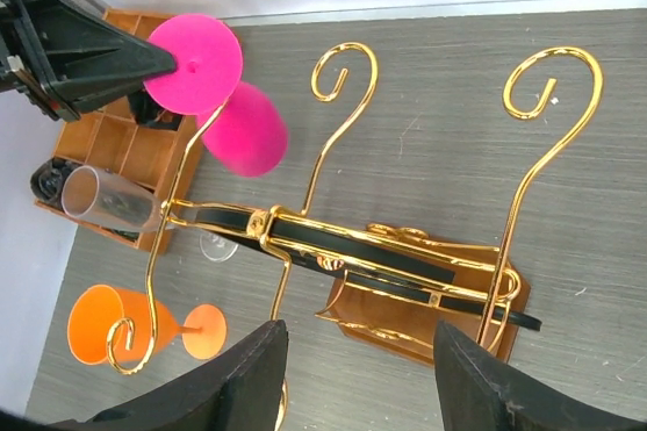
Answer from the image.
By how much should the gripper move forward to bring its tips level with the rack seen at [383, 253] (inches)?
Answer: 3.2 in.
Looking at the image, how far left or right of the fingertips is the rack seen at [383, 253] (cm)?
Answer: 1.2 cm to the right.
